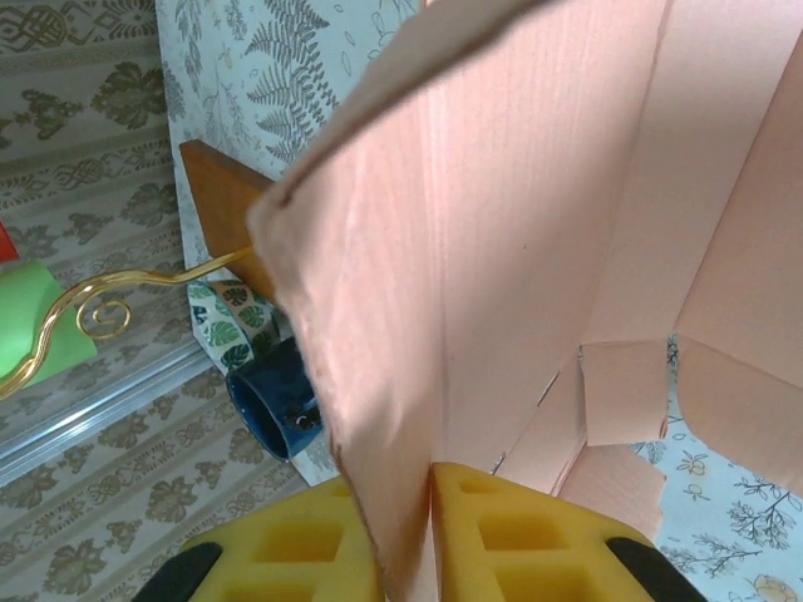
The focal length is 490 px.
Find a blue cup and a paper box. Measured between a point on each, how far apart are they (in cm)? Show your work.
Blue cup: pixel (271, 391), depth ≈ 37.7 cm
Paper box: pixel (550, 187), depth ≈ 11.4 cm
Gap across the image ≈ 16.7 cm
Depth gap = 37.7 - 11.4 = 26.3 cm
Distance = √(gap across the image² + depth gap²) = √(16.7² + 26.3²) = 31.2 cm
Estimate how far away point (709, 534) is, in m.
0.239
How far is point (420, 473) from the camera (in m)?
0.083
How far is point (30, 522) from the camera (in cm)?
66.6
